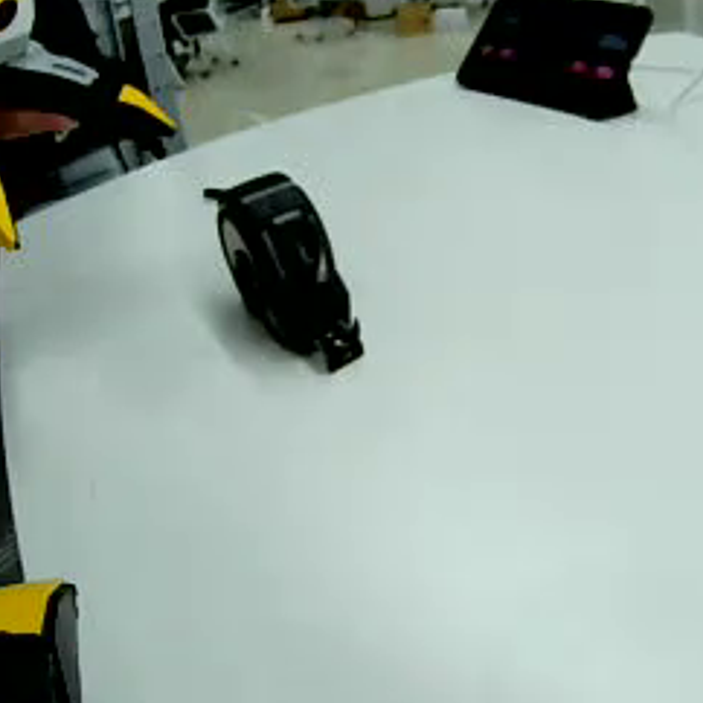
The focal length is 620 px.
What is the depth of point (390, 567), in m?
0.222
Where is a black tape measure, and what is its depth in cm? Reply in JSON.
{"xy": [280, 254], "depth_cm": 30.8}
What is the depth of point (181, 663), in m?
0.184
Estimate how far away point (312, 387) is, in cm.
30.8
